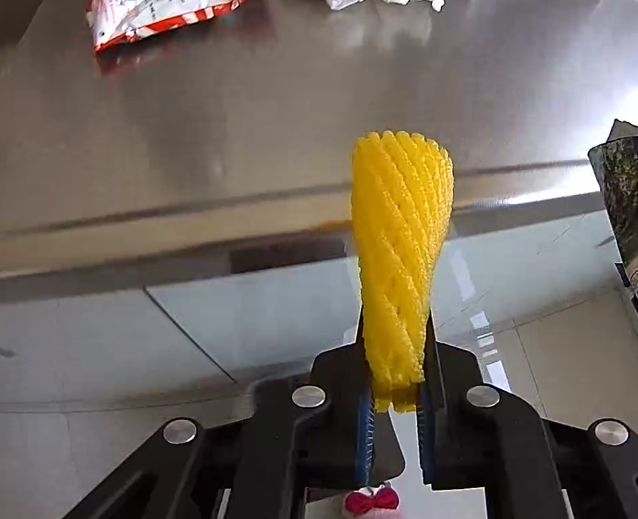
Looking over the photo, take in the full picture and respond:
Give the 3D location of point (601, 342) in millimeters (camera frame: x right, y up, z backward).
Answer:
(814, -272, -1011)

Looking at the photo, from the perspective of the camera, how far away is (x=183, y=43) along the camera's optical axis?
0.723 ft

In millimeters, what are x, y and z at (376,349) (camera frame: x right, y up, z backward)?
(12, -20, -88)

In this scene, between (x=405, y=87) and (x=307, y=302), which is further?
(x=307, y=302)

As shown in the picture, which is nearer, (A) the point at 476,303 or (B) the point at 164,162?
(B) the point at 164,162

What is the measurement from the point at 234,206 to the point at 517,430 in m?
0.149

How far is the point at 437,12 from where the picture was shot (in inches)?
10.17

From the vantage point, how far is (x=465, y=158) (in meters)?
0.206

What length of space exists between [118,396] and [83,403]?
155 mm

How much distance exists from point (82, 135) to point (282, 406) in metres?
0.186

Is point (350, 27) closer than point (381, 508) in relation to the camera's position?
Yes

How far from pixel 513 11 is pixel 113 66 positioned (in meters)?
0.309

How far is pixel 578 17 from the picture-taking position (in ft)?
0.973

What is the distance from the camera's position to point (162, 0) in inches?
8.29

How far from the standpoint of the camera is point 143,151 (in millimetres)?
189

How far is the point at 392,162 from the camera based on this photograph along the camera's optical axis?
4.76 inches

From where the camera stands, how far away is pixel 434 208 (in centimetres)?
11.4

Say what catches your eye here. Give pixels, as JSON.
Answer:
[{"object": "yellow foam net sleeve", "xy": [402, 221]}]
